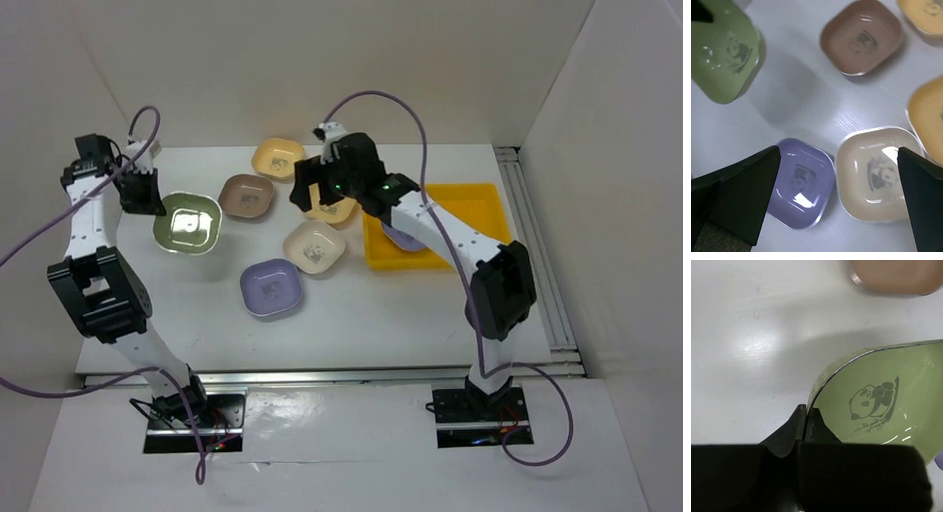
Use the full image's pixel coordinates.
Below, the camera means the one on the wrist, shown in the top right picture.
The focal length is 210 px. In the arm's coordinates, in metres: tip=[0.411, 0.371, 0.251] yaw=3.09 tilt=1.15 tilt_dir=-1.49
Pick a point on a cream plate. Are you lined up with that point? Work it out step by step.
Cream plate: at (880, 178)
Spot straight below the gripper: (882, 168)
Error right in the image ≈ -0.004 m
Error up in the image ≈ -0.018 m
Image right, in the arm's axes = (cos(yaw), sin(yaw)) = (cos(3.09), sin(3.09)) = (-0.999, 0.052)
Image up, in the arm's axes = (-sin(yaw), cos(yaw)) = (-0.052, -0.999)
Move = error right × image right + error up × image up = -0.004 × (-0.999, 0.052) + (-0.018) × (-0.052, -0.999) = (0.005, 0.018) m
New position = tip + move = (0.411, 0.371) + (0.005, 0.018) = (0.416, 0.389) m
Length of the move = √(0.005² + 0.018²) = 0.019 m
Lined up (within 0.02 m)? 0.019 < 0.02, so yes
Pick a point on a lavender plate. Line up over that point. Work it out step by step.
Lavender plate: at (799, 183)
Spot straight below the gripper: (882, 168)
Error right in the image ≈ -0.161 m
Error up in the image ≈ -0.028 m
Image right, in the arm's axes = (cos(yaw), sin(yaw)) = (cos(3.09), sin(3.09)) = (-0.999, 0.052)
Image up, in the arm's axes = (-sin(yaw), cos(yaw)) = (-0.052, -0.999)
Move = error right × image right + error up × image up = -0.161 × (-0.999, 0.052) + (-0.028) × (-0.052, -0.999) = (0.162, 0.020) m
New position = tip + move = (0.411, 0.371) + (0.162, 0.020) = (0.573, 0.391) m
Length of the move = √(0.162² + 0.020²) = 0.163 m
Lined up before moving (within 0.02 m)? 0.163 ≥ 0.02, so no
